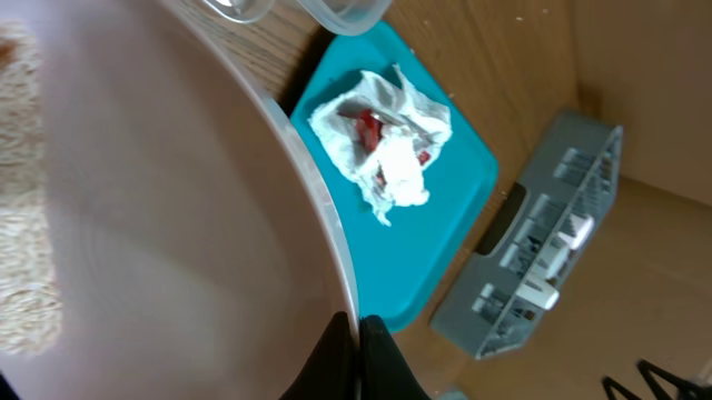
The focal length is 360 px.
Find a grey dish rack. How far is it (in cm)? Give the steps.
Position in the image: (485, 318)
Edges: (467, 350), (605, 126)
Apparent span = sqrt((605 - 467)^2 + (350 - 126)^2) = 263 px
Physical span ≈ 46.6 cm
Depth = focal length * physical span / apparent span = 360 * 46.6 / 263 = 63.8 cm
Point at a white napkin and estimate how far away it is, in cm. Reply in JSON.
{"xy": [392, 162], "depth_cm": 32.8}
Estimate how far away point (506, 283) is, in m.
0.64
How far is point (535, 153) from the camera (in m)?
0.67
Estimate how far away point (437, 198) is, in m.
0.48
